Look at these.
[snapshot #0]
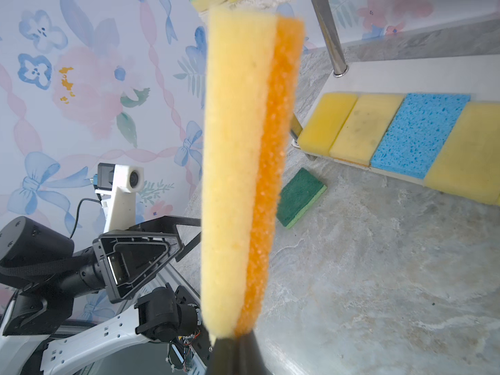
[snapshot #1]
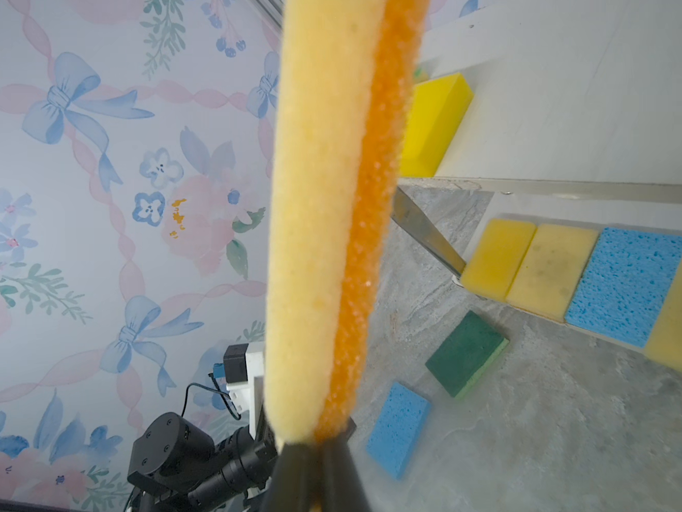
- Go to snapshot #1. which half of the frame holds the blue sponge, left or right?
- right
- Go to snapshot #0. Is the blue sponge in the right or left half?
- right
